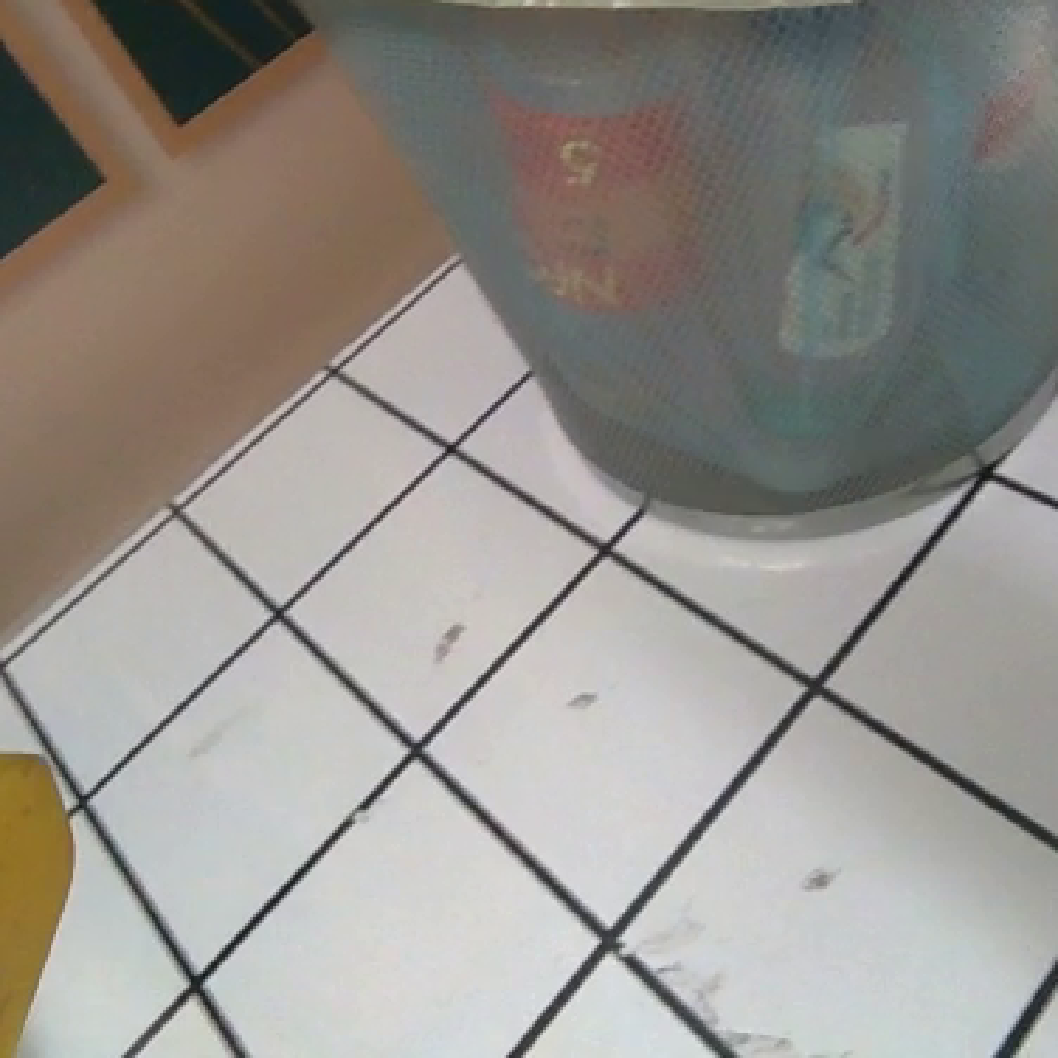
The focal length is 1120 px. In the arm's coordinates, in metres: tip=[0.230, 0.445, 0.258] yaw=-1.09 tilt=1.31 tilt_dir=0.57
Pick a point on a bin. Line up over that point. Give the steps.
Bin: at (918, 353)
Spot straight below the gripper: below the image
Offset right in the image ≈ 0.053 m
Offset up in the image ≈ 0.219 m
Image right, in the arm's axes = (cos(yaw), sin(yaw)) = (cos(-1.09), sin(-1.09)) = (0.462, -0.887)
Image up, in the arm's axes = (-sin(yaw), cos(yaw)) = (0.887, 0.462)
Move = offset right × image right + offset up × image up = 0.053 × (0.462, -0.887) + 0.219 × (0.887, 0.462) = (0.219, 0.054) m
Goal = tip + move = (0.230, 0.445) + (0.219, 0.054) = (0.449, 0.499) m
Length of the move = √(0.219² + 0.054²) = 0.226 m
Lined up before moving (within 0.02 m)? 0.226 ≥ 0.02, so no
